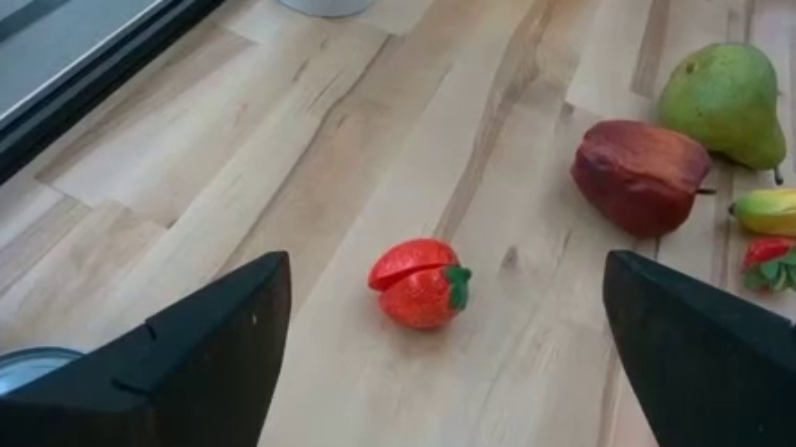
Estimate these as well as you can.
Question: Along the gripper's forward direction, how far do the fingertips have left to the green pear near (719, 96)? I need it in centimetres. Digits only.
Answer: 28.5

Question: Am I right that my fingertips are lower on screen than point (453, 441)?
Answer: no

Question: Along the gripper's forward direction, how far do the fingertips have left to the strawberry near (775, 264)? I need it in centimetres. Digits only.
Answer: 20.3

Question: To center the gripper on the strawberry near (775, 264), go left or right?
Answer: right

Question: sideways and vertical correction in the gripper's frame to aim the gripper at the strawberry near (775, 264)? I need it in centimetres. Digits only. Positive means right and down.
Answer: 21.0, 11.2

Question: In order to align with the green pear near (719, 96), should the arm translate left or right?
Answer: right

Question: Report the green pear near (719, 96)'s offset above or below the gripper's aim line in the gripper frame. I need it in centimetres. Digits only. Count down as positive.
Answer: 3.0

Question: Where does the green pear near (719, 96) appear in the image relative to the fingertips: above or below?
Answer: above

